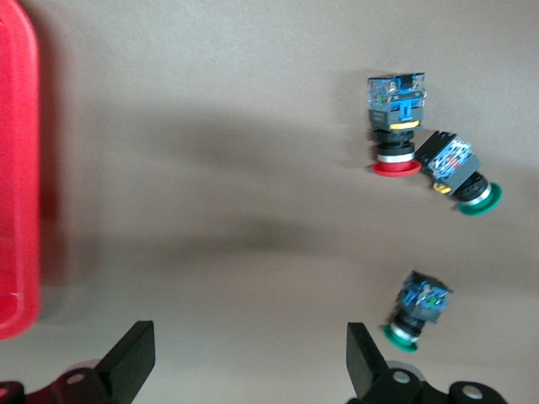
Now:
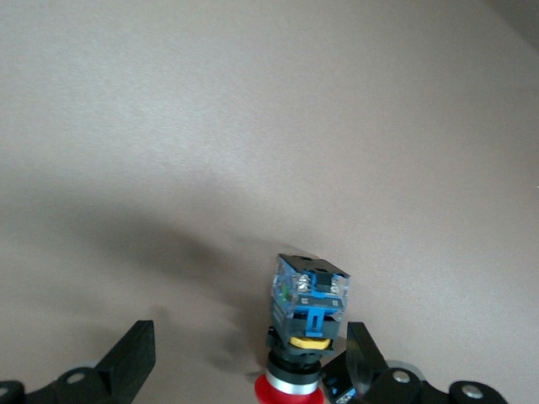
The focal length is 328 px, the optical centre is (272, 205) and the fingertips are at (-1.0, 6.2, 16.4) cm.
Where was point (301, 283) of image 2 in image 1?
[390, 87]
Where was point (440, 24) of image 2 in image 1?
out of view
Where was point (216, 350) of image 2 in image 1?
[338, 156]
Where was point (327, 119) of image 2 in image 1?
out of view
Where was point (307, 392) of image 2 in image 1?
[408, 159]
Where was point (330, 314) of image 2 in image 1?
[415, 104]
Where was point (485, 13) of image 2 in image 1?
out of view
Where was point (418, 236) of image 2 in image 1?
[477, 32]
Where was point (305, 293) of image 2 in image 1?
[395, 93]
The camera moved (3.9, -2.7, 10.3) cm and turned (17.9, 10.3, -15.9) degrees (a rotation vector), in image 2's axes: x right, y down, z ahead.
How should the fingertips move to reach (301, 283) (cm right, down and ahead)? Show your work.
Same point in image 1: (390, 87)
Lens distortion: small
With the camera's turn undone = (390, 87) rotated by (-17.9, -10.3, 15.9) degrees = (335, 221)
Shift in y = 221 - 283 = -62 px
Pixels from centre = 221 - 205 = 16 px
Depth = (focal length * move down - pixels from centre * move ahead) / shift = (328 * (-2.7) - 16 * 10.3) / (-62) = (-885.6 - 164.8) / (-62) = -1050.4 / (-62) = 16.9 cm
Right of the camera = (x - centre x) * depth / focal length = (301 - 272) * 16.9 / 328 = 1.5 cm
Down from the camera = (y - centre y) * depth / focal length = (283 - 205) * 16.9 / 328 = 4.0 cm
From the fingertips = (right, down, depth) - fingertips = (1.5, 4.0, 16.9) - (-1.0, 6.2, 16.4) = (2.5, -2.2, 0.5) cm
Would the fingertips close on that exact spot? no
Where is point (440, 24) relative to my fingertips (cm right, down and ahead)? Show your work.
Same point in image 1: out of view, so can't triangulate
Depth by eye ≈ 20.3 cm
Right of the camera ≈ 10.5 cm
Down from the camera ≈ -11.4 cm
From the fingertips = (right, down, depth) - fingertips = (10.5, -11.4, 20.3) - (-1.0, 6.2, 16.4) = (11.5, -17.6, 3.9) cm
Would the fingertips close on that exact spot? no
